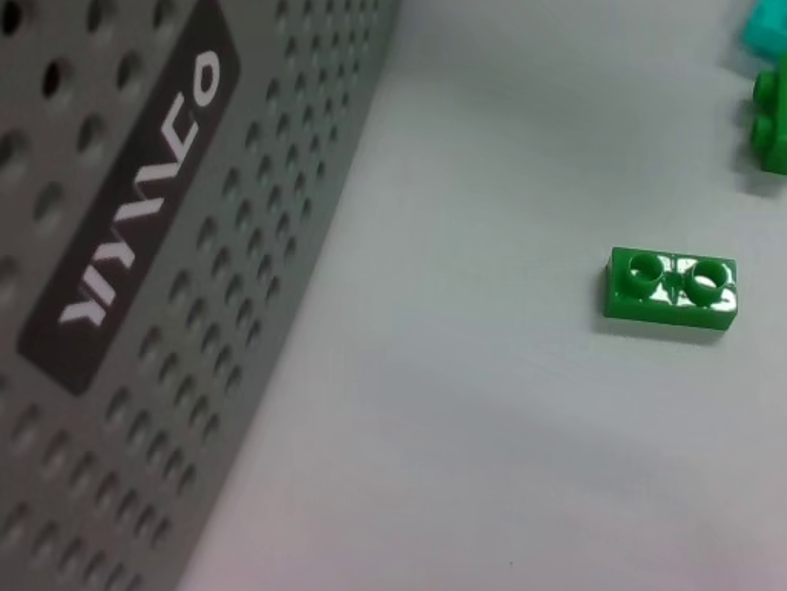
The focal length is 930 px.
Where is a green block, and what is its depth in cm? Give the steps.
Pixel: (652, 284)
Edges: (606, 282), (736, 295)
Span in pixels = sqrt((736 - 606)^2 + (295 - 282)^2) = 131 px
Physical span: about 3.1 cm
Depth = focal length * physical span / span in pixels = 930 * 3.1 / 131 = 22.0 cm
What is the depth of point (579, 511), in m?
0.212
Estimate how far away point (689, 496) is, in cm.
21.5
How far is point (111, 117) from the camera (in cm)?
11.7
